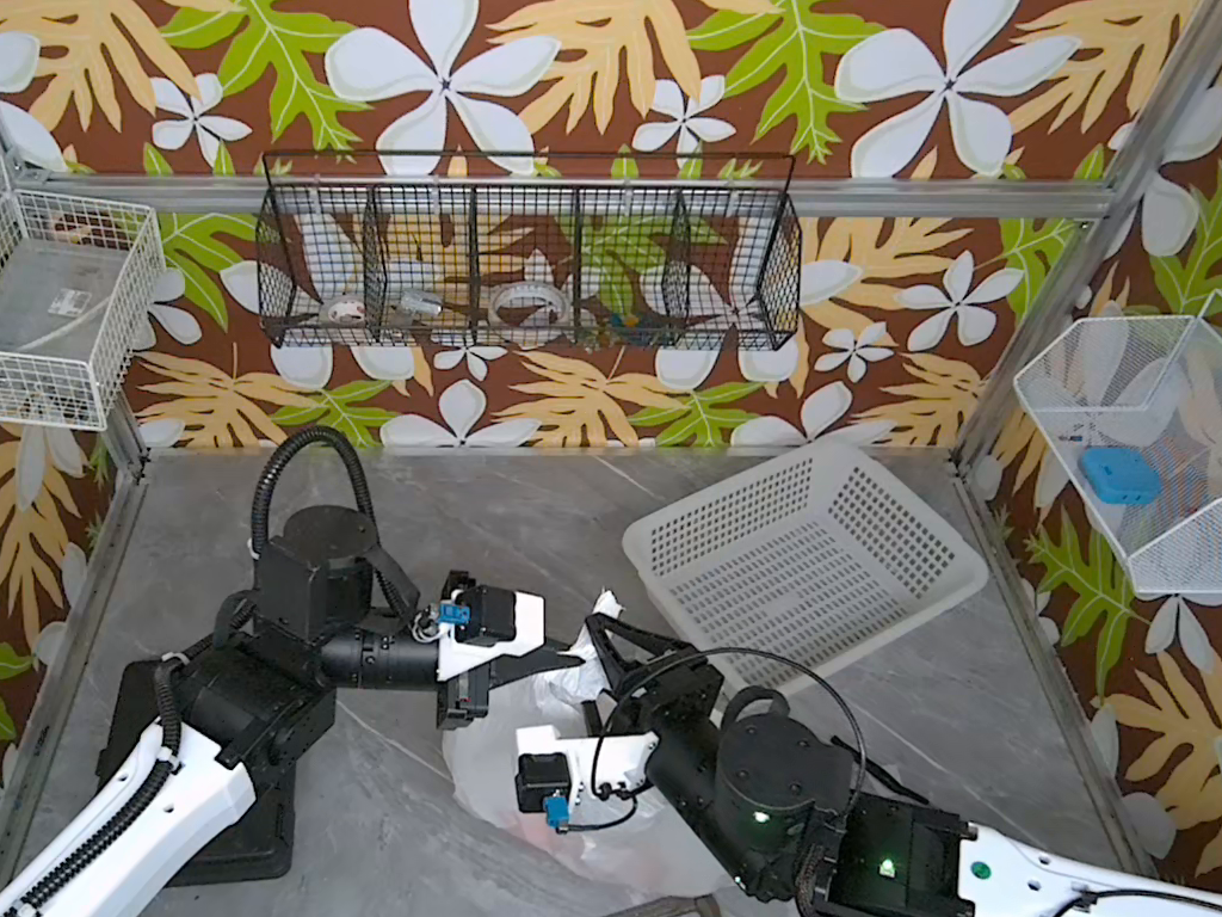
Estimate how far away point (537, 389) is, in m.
1.189
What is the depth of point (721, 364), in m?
1.154
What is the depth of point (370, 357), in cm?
114.8
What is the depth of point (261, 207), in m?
0.906
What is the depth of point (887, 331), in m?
1.114
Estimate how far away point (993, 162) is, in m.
0.939
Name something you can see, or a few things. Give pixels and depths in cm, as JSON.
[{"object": "blue object in basket", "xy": [1119, 475], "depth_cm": 84.1}, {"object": "black wire basket", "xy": [418, 247], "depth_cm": 100.9}]
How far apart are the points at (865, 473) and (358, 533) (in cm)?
76.5
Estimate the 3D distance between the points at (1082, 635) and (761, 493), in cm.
40.5
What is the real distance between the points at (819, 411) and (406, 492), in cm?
58.5
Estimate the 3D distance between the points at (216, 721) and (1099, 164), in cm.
105.1
